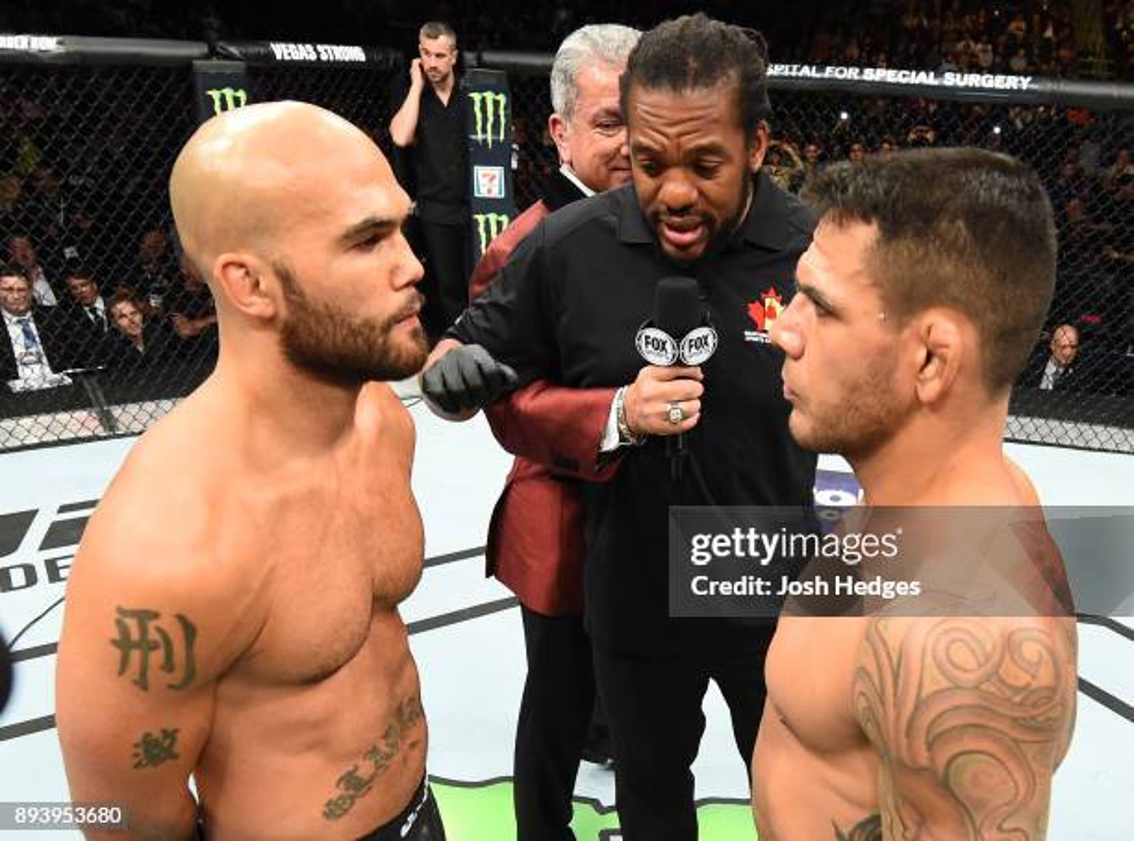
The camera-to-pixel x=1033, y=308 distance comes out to 5.9 feet.
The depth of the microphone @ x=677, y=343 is 6.8 feet.
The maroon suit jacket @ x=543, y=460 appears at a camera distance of 7.3 feet.
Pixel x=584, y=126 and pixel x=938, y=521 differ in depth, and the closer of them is pixel x=938, y=521.
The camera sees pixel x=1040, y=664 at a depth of 5.6 feet.
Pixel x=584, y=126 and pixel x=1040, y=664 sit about 3.6 feet from each other.
